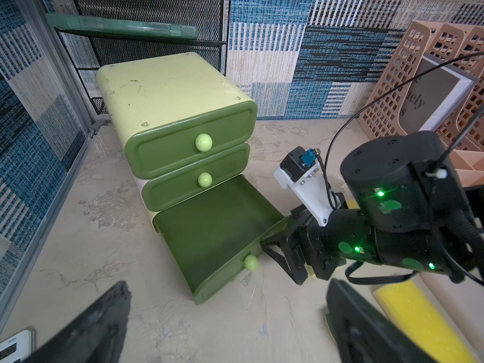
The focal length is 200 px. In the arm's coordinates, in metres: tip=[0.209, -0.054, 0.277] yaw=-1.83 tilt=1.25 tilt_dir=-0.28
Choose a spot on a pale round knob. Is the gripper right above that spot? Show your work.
Pale round knob: at (204, 142)
Spot straight below the gripper: (218, 358)
Offset right in the picture ≈ -0.034 m
Offset up in the picture ≈ 0.196 m
Picture right, in the arm's axes = (cos(yaw), sin(yaw)) = (cos(-1.83), sin(-1.83)) = (-0.256, -0.967)
Picture up, in the arm's axes = (-sin(yaw), cos(yaw)) = (0.967, -0.256)
Move = offset right × picture right + offset up × picture up = -0.034 × (-0.256, -0.967) + 0.196 × (0.967, -0.256) = (0.198, -0.017) m
New position = tip + move = (0.209, -0.054) + (0.198, -0.017) = (0.407, -0.071) m
Distance to move = √(0.198² + (-0.017)²) = 0.199 m
Lined up (within 0.02 m)? 0.199 ≥ 0.02, so no
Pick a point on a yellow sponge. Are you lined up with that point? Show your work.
Yellow sponge: at (411, 313)
Spot straight below the gripper: (218, 358)
Offset right in the picture ≈ 0.299 m
Offset up in the picture ≈ 0.051 m
Picture right, in the arm's axes = (cos(yaw), sin(yaw)) = (cos(-1.83), sin(-1.83)) = (-0.256, -0.967)
Picture up, in the arm's axes = (-sin(yaw), cos(yaw)) = (0.967, -0.256)
Move = offset right × picture right + offset up × picture up = 0.299 × (-0.256, -0.967) + 0.051 × (0.967, -0.256) = (-0.027, -0.302) m
New position = tip + move = (0.209, -0.054) + (-0.027, -0.302) = (0.182, -0.356) m
Distance to move = √((-0.027)² + (-0.302)²) = 0.303 m
Lined up (within 0.02 m)? 0.303 ≥ 0.02, so no
